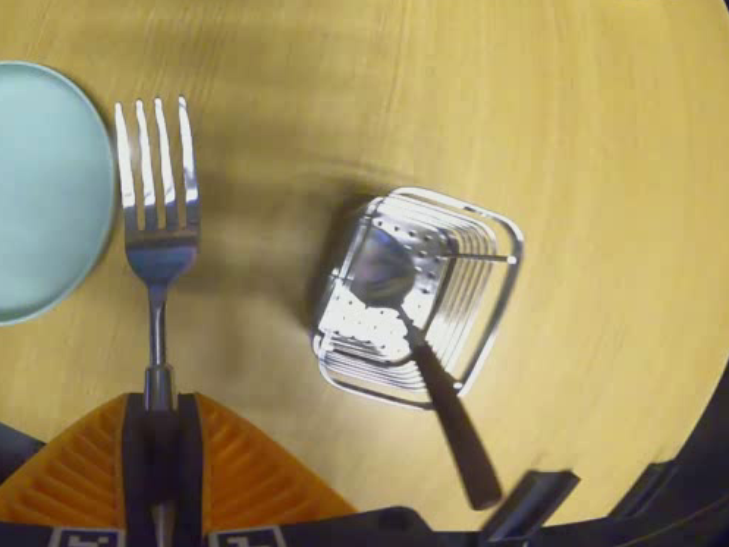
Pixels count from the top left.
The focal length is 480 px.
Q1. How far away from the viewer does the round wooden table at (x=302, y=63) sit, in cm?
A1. 29.3 centimeters

